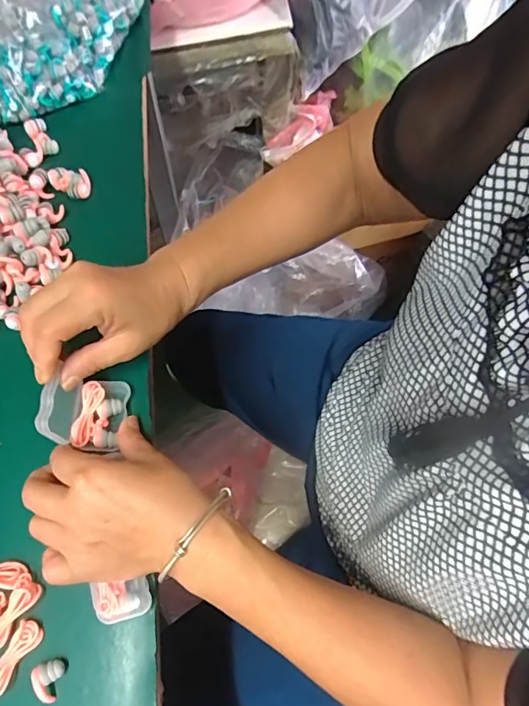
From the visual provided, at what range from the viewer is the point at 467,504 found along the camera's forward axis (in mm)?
240

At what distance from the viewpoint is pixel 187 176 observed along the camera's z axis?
0.840 metres

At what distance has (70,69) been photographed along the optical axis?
0.486m

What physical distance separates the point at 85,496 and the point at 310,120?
2.316 ft

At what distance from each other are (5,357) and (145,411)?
13.9 centimetres

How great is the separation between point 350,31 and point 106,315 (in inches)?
24.03

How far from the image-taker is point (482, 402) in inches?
9.81

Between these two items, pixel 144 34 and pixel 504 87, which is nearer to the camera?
pixel 504 87

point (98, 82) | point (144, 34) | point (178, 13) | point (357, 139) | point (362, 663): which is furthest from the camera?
point (178, 13)

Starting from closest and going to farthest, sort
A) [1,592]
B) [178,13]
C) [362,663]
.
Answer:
[362,663] < [1,592] < [178,13]

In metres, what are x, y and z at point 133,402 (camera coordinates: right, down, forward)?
(-0.102, 0.046, 0.330)

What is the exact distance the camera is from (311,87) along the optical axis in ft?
2.445

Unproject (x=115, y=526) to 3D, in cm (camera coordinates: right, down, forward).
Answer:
(-8.6, 10.3, 23.0)

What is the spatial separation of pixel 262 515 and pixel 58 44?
1.748 feet

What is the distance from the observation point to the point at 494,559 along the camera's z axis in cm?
22.1

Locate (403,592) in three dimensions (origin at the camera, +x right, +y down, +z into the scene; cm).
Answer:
(9.2, 16.8, 28.4)

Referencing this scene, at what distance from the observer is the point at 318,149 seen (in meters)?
0.394

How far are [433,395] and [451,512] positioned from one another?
0.069 m

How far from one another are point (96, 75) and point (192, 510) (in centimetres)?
47.0

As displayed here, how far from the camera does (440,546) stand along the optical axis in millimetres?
251

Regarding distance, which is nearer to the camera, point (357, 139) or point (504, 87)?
point (504, 87)

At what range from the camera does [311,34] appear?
2.350 feet

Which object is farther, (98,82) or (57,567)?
(98,82)
